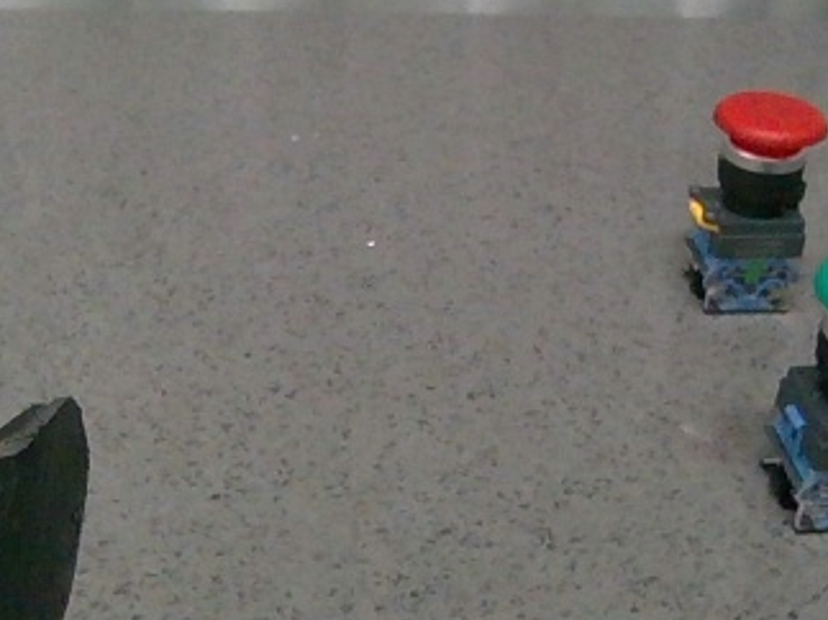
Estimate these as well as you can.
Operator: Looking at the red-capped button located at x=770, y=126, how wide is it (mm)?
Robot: roughly 38 millimeters
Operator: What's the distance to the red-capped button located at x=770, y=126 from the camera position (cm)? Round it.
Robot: The depth is 35 centimeters.
